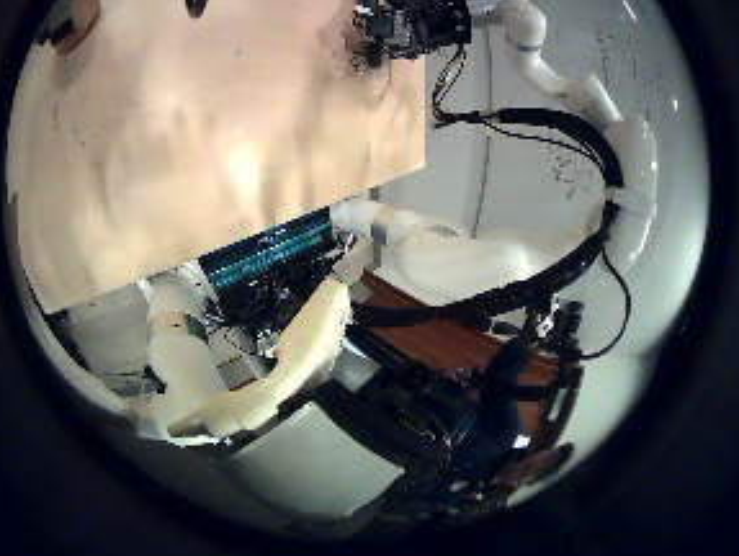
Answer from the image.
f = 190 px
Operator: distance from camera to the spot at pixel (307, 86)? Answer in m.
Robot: 0.215 m
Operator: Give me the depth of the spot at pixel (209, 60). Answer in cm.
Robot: 9.2 cm
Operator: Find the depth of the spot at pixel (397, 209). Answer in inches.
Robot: 16.7 in
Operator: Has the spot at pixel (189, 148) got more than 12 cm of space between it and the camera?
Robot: yes
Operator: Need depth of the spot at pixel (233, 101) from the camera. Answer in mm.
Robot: 160 mm
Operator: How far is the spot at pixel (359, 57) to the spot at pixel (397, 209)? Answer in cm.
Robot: 37.1 cm
